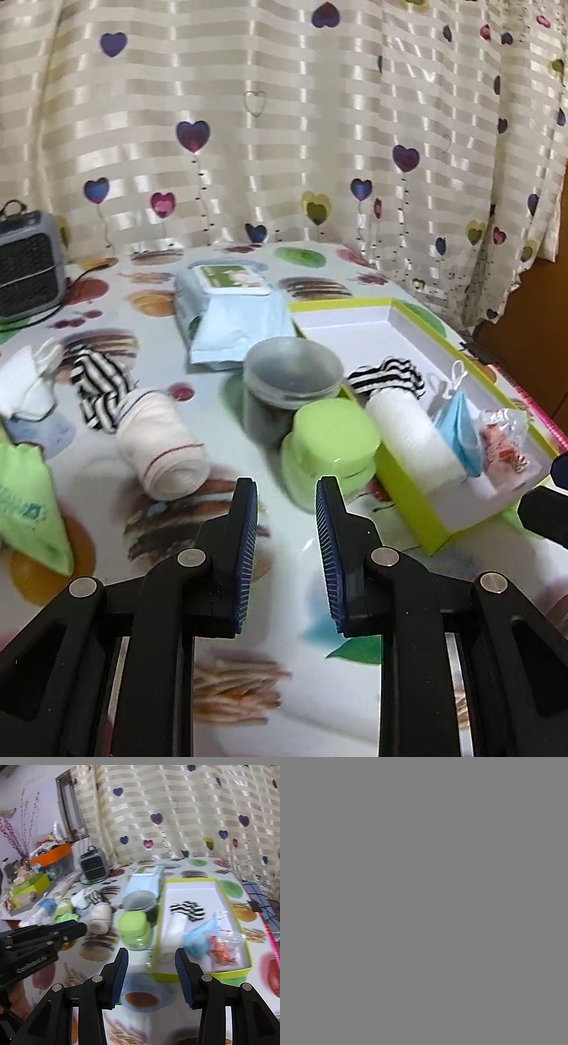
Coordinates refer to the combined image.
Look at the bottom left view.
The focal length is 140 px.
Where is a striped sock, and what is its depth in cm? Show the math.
Pixel: (188, 907)
Opposite edges: (174, 903), (205, 916)
Apparent span = √((205 - 174)² + (916 - 903)²) = 34 px
Actual span ≈ 7.0 cm
Distance from the camera = focal length × actual span / apparent span = 140 × 7.0 / 34 = 28.8 cm
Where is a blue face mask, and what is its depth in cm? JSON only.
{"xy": [196, 939], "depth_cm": 21.5}
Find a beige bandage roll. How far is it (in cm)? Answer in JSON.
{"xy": [100, 920], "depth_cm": 28.2}
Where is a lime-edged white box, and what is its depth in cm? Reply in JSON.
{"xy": [221, 975], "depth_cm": 16.3}
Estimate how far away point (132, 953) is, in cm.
25.3
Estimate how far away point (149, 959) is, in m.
0.237
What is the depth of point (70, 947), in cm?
28.4
